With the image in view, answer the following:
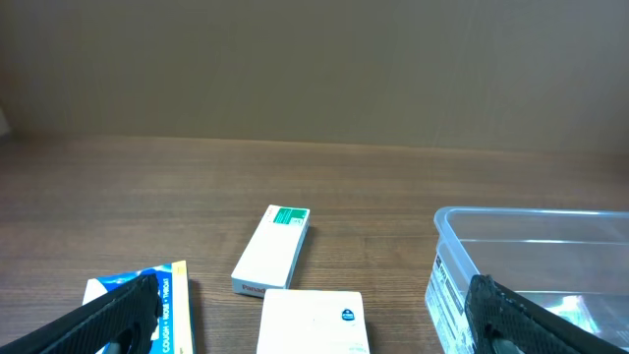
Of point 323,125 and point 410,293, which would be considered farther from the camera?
point 323,125

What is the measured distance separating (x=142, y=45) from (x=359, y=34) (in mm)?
362

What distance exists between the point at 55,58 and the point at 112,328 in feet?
2.136

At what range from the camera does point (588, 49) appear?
54.6cm

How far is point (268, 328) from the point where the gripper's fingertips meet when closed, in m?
0.161

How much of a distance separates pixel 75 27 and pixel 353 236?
0.552 m

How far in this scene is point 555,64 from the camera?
0.558 m

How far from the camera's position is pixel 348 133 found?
615mm

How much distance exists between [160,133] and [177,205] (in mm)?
249

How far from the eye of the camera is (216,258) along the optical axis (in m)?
0.341

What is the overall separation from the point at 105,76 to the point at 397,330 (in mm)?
604

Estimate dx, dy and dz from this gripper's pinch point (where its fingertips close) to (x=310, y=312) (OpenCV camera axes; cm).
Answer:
(-0.3, 7.0, 15.0)

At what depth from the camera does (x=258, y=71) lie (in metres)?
0.554

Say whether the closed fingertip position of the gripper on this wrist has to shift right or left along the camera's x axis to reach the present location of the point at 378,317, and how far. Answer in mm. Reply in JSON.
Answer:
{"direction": "right", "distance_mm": 59}

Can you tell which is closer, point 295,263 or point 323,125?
point 295,263

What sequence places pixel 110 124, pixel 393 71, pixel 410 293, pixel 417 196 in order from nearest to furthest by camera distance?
pixel 410 293 < pixel 417 196 < pixel 393 71 < pixel 110 124

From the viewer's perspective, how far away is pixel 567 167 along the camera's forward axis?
1.958 ft

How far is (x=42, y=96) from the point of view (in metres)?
0.567

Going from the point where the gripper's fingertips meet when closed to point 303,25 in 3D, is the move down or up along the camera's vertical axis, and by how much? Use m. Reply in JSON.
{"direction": "up", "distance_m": 0.283}

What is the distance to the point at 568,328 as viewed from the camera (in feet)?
0.206

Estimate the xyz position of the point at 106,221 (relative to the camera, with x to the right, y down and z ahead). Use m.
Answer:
(-0.253, 0.053, 0.385)

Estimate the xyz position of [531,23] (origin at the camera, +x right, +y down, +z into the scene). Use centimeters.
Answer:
(35.8, -25.7, 52.2)

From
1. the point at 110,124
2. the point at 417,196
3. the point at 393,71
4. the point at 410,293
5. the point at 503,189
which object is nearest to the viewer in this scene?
the point at 410,293

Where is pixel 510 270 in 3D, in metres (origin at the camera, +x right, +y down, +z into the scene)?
(0.191, 0.091, 0.309)

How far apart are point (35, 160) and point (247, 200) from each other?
36.6cm

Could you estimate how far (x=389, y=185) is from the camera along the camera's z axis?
1.632ft

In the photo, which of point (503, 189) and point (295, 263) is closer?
point (295, 263)
